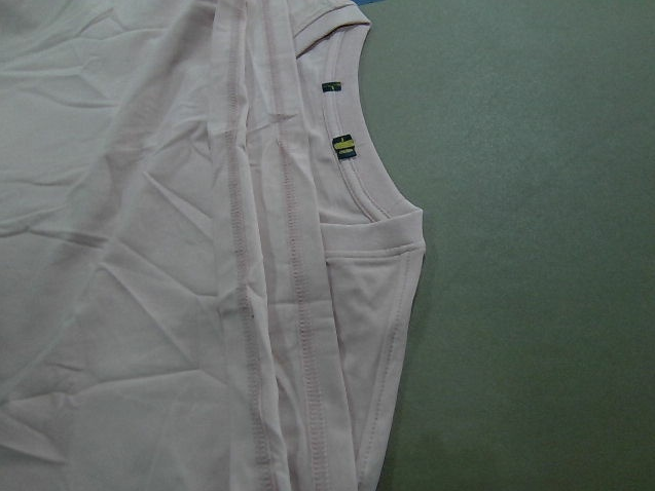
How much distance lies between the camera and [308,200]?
0.920 ft

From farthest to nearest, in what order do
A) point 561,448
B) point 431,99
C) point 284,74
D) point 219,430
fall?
point 284,74
point 431,99
point 219,430
point 561,448

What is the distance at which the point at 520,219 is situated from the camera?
0.25 m

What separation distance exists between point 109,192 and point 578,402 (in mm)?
291

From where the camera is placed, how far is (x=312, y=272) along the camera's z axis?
261mm

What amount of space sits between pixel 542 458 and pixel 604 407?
1.41 inches

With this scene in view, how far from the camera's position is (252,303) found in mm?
257

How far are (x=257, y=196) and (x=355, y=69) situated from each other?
11.0 cm

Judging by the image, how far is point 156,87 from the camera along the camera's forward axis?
0.34 metres

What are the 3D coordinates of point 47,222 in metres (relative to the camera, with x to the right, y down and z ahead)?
(-0.182, -0.015, 0.309)

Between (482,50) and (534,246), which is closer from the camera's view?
(534,246)

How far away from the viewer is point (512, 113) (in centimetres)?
27.9

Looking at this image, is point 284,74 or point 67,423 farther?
point 284,74

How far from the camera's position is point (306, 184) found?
285 millimetres

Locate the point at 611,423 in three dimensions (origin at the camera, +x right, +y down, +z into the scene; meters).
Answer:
(0.123, 0.077, 0.205)

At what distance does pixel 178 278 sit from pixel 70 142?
0.15 metres

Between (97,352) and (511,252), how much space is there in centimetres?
23.1

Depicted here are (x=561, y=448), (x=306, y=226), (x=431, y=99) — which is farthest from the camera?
(x=431, y=99)

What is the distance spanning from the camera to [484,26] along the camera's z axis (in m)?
0.31

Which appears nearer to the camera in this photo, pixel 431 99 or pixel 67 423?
pixel 67 423

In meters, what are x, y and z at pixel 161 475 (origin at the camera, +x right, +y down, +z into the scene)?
(-0.080, 0.112, 0.231)

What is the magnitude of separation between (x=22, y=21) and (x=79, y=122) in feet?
0.49

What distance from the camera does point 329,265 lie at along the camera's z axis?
0.26 meters
